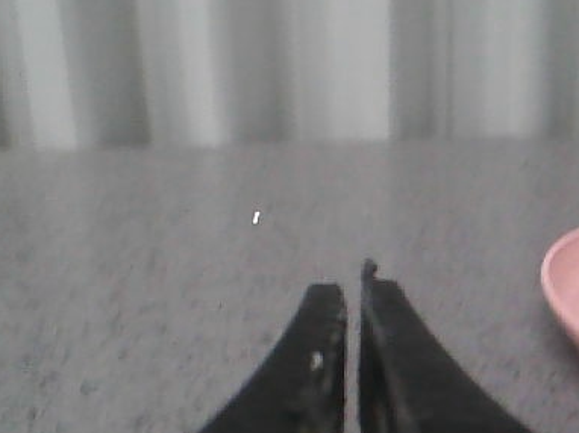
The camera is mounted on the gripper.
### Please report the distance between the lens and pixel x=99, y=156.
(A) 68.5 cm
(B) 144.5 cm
A

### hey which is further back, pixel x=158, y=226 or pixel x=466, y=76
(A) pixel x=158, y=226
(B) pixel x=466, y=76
B

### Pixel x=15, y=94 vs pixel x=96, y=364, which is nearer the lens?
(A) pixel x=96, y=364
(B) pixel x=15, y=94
A

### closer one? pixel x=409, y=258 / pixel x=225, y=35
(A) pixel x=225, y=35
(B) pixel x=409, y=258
B

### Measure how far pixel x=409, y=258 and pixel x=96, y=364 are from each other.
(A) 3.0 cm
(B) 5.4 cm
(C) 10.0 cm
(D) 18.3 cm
D

